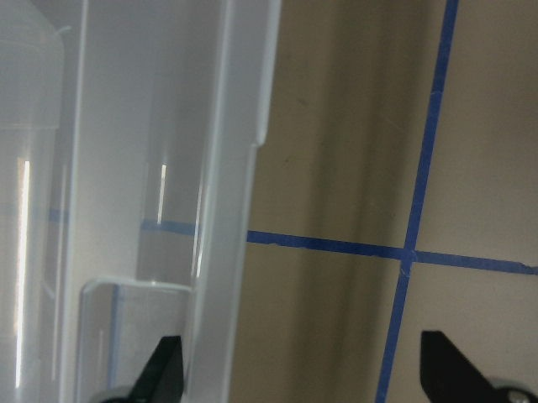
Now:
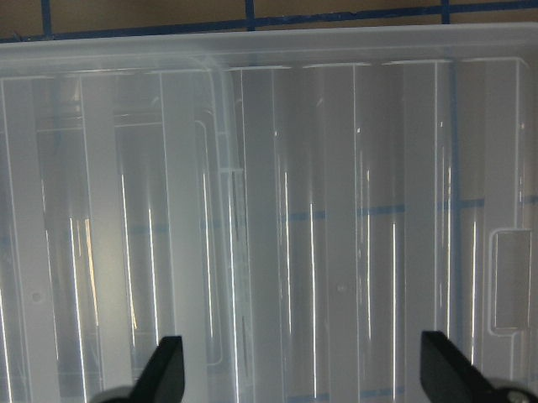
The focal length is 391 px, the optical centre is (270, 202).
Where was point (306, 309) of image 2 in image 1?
hidden
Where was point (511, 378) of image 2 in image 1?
out of view
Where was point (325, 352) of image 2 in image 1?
out of view
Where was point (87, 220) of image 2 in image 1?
out of view
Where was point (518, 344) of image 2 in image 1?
out of view
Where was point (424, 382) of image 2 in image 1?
on the gripper
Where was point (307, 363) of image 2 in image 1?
out of view
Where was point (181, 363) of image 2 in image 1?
on the gripper
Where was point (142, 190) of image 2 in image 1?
out of view
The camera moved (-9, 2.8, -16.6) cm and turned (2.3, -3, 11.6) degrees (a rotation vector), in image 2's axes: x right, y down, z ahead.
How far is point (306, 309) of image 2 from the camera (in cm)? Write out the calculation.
Same point in image 1: hidden, so can't triangulate
Depth by eye ≈ 49.6 cm
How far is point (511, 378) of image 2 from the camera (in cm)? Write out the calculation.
Same point in image 1: out of view, so can't triangulate
Depth by eye ≈ 51.1 cm
